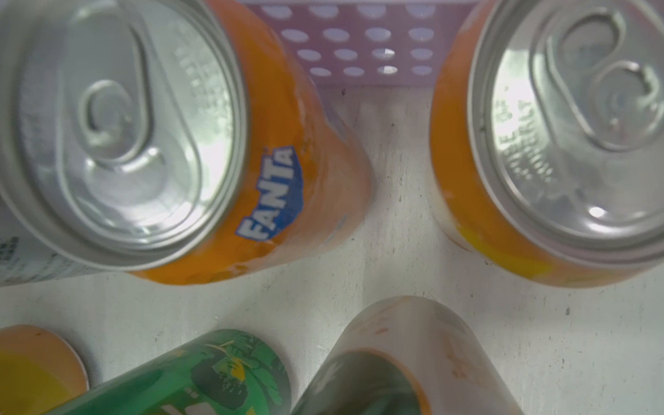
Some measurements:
* **distance camera to the point at (58, 3):** 3.1 inches
* **the point at (143, 238) distance from lens:** 2.9 inches
* **the point at (85, 60) farther than the point at (588, 165) by:** 0.9 inches
* **line length the point at (610, 173) to the point at (448, 194):** 1.1 inches
* **the point at (610, 173) observed depth:** 2.2 inches
* **the point at (96, 184) depth (from camera):** 3.0 inches
